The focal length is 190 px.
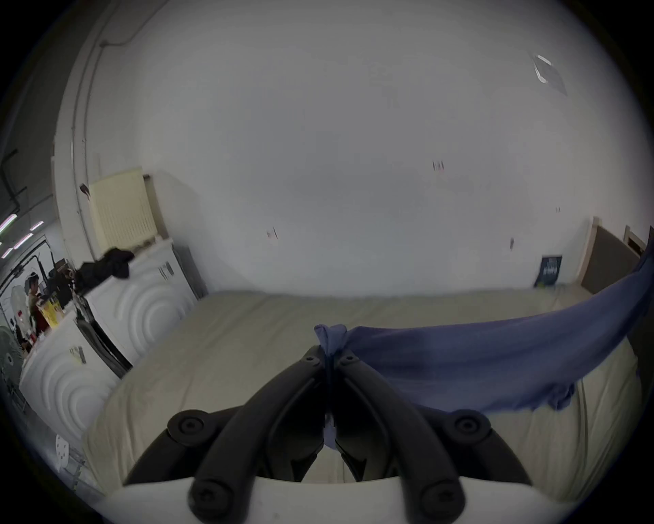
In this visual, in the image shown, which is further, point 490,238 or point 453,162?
point 490,238

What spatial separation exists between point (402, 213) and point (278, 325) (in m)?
0.585

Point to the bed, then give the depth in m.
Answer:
(218, 357), 0.529 m

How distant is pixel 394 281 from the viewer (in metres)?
0.751

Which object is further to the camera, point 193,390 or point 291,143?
point 291,143

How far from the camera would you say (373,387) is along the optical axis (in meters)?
0.066

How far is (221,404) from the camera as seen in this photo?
37.5cm

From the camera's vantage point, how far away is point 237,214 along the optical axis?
0.798m

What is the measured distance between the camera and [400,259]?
2.313ft

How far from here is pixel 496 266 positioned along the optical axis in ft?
1.969

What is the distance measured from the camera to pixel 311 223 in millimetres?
731

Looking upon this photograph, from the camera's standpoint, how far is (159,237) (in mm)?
901

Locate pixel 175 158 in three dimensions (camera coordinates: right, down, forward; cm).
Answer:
(-81.8, -56.0, 73.0)

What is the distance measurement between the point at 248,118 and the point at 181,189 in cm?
56.8

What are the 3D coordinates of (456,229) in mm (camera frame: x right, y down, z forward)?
(468, -121, 593)

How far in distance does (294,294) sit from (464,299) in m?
0.714

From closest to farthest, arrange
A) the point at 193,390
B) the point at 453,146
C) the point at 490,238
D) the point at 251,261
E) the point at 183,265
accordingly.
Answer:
1. the point at 193,390
2. the point at 453,146
3. the point at 490,238
4. the point at 251,261
5. the point at 183,265

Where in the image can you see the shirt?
(495, 357)

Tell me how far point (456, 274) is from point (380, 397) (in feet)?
2.566
